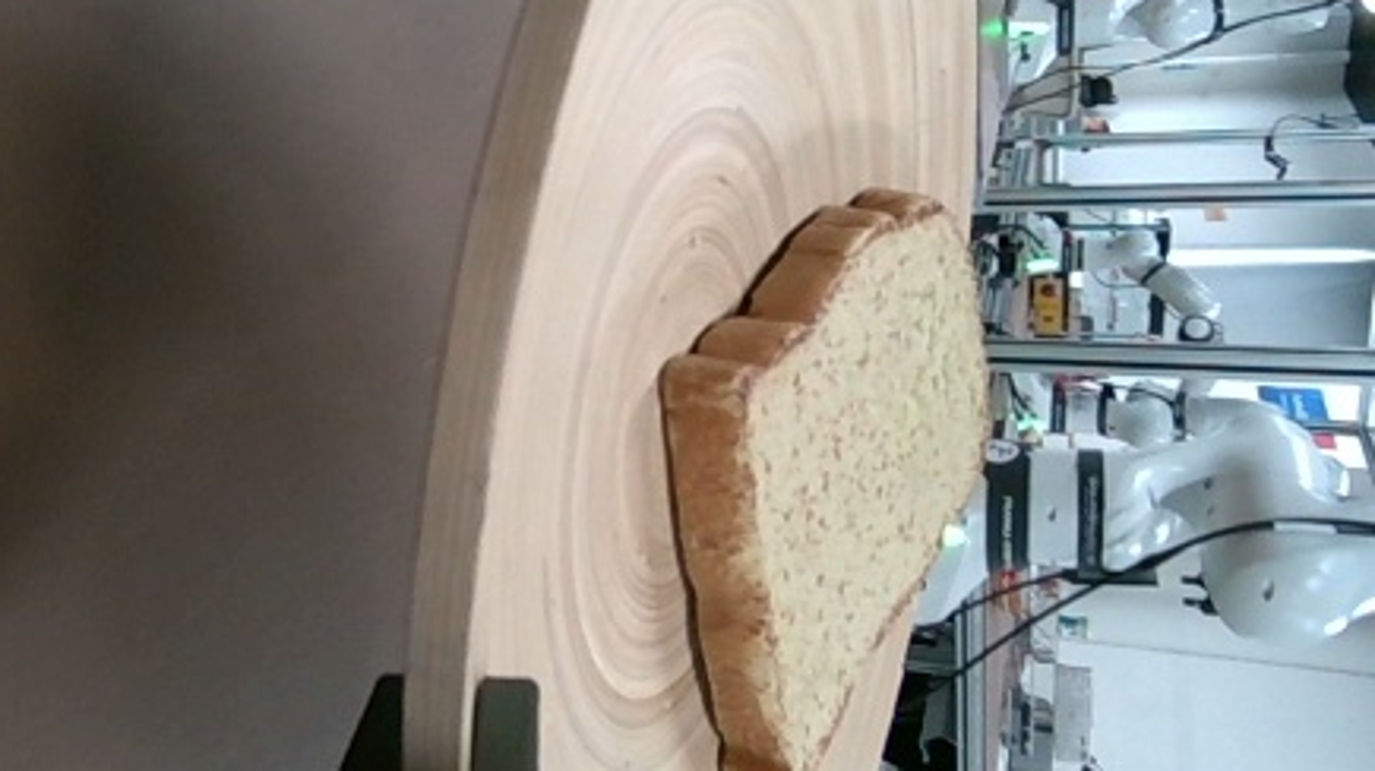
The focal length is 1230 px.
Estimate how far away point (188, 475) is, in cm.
28.5
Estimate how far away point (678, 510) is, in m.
0.24
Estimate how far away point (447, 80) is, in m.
0.39
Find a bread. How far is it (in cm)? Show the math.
Position in the image: (832, 462)
Edge pixels: (806, 219), (852, 694)
Span in pixels = sqrt((852 - 806)^2 + (694 - 219)^2) = 477 px
True span ≈ 11.1 cm
Depth = focal length * true span / span in pixels = 1230 * 11.1 / 477 = 28.6 cm
